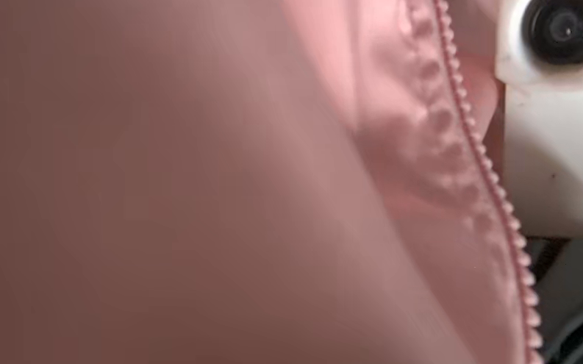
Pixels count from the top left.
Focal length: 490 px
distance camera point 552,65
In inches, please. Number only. 5.1
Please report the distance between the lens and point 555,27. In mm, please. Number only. 130
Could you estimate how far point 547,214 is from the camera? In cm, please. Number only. 14.3
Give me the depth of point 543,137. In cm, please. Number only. 13.8
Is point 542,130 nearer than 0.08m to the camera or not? Nope
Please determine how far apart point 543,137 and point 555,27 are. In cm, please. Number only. 2.8
